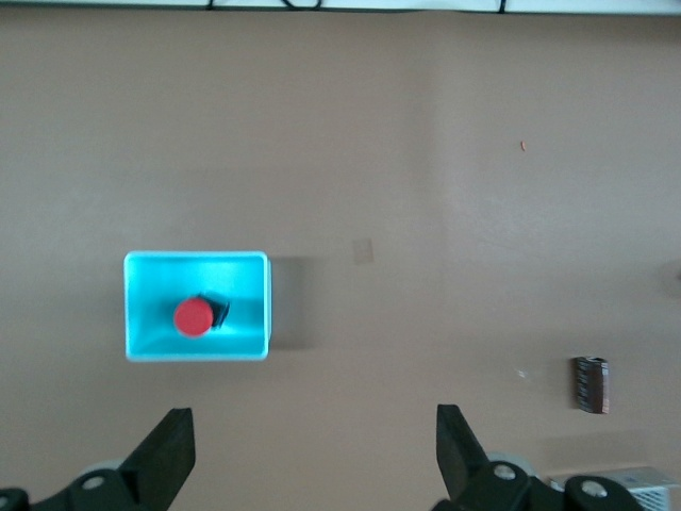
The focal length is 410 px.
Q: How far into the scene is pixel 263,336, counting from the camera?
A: 47.5 centimetres
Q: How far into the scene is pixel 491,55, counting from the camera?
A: 48.7 centimetres
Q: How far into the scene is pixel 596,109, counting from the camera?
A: 49.3 centimetres
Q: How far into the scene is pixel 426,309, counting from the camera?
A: 49.4 centimetres
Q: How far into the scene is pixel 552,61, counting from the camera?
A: 49.0 centimetres
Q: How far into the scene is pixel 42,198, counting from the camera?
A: 47.7 centimetres
